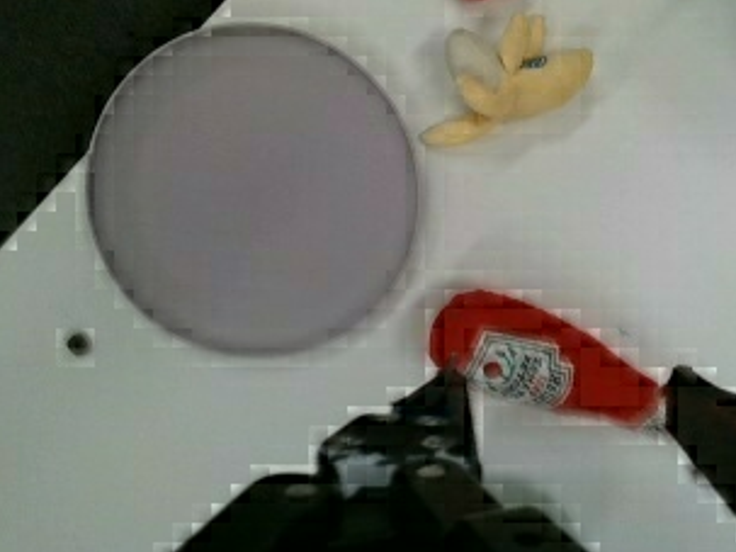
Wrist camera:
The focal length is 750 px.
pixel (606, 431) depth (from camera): 577 mm
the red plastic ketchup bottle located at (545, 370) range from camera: 543 mm
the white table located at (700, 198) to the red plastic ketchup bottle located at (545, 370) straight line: 186 mm
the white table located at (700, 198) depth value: 569 mm
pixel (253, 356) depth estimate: 574 mm
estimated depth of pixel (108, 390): 581 mm
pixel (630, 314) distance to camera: 572 mm
